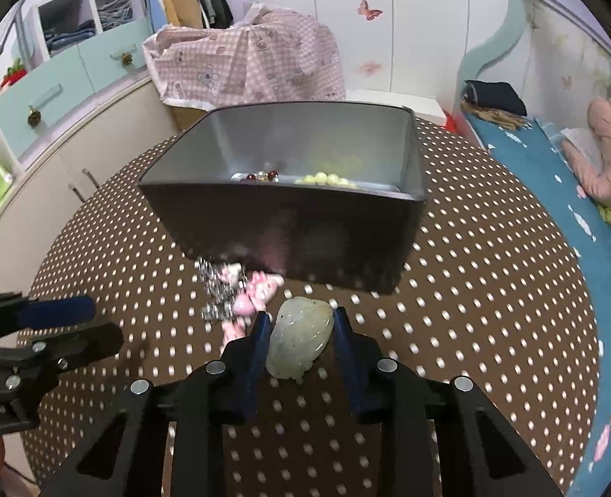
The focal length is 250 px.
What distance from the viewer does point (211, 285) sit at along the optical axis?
14.5 cm

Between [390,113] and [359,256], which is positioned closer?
[359,256]

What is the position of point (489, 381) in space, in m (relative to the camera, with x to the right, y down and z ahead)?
(0.097, 0.068, 0.095)

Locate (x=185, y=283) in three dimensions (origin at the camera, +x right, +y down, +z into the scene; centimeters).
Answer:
(-7.9, 2.3, 15.4)

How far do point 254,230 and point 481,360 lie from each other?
0.138 m

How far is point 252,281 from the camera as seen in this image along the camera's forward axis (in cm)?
14.1

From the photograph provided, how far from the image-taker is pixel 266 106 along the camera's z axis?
15.8 centimetres

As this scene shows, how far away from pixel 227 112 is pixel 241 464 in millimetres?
222

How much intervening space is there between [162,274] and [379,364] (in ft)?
0.501

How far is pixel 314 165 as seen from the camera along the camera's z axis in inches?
7.51

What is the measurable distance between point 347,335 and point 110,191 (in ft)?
1.093

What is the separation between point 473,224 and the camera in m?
0.159

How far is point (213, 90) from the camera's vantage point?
700mm

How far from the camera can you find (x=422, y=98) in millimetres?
1139

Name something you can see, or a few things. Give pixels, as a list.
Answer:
- blurred silver chain [217,291]

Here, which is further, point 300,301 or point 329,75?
point 329,75

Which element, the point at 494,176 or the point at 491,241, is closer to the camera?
the point at 491,241

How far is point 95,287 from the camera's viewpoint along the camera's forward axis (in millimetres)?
160
